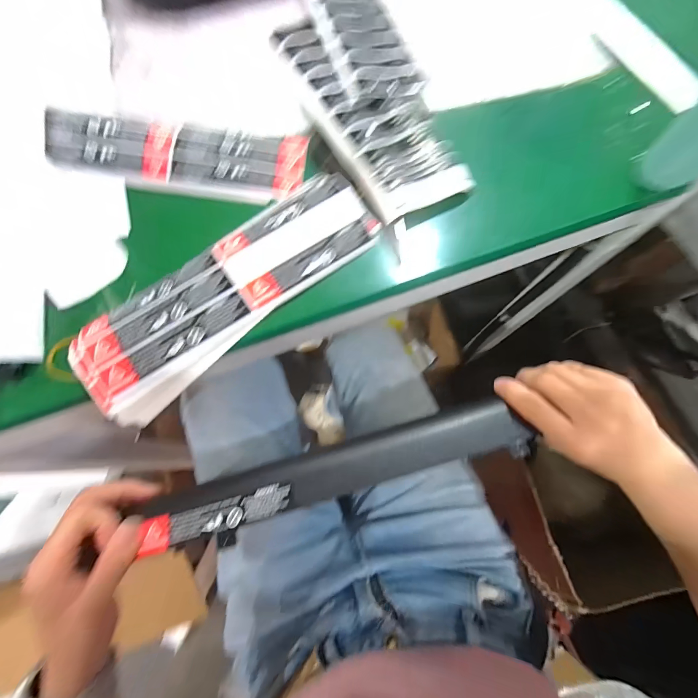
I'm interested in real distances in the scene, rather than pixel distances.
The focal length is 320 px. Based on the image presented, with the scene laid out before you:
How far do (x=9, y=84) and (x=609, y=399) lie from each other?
0.75 m

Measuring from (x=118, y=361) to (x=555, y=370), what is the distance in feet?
1.13

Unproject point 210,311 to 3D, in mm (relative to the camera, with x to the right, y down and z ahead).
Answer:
(-107, -29, 250)

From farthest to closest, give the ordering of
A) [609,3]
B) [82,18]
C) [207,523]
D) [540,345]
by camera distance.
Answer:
[540,345] > [82,18] > [609,3] > [207,523]

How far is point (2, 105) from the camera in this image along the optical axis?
0.40 m

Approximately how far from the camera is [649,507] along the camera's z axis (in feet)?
0.84

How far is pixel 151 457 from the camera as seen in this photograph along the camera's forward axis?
72.8 cm

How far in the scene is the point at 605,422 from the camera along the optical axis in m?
0.23

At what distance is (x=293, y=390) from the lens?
38.51 inches

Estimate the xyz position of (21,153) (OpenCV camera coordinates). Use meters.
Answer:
(-0.418, -0.249, 0.413)

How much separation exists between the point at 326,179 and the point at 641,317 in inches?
52.70

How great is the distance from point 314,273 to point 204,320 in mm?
94

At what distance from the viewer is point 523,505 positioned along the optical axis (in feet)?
2.34

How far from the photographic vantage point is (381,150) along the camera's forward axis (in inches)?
11.57

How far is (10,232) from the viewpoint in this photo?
39.2cm

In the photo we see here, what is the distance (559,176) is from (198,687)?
1258mm

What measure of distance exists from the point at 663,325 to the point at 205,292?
4.877 feet

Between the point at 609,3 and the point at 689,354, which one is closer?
the point at 609,3

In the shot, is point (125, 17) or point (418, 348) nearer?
point (125, 17)

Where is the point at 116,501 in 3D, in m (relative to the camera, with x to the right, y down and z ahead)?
(-0.186, 0.122, 0.260)

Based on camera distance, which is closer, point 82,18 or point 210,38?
point 210,38

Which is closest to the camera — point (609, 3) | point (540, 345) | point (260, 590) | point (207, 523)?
point (207, 523)

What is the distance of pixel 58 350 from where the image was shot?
0.825 ft
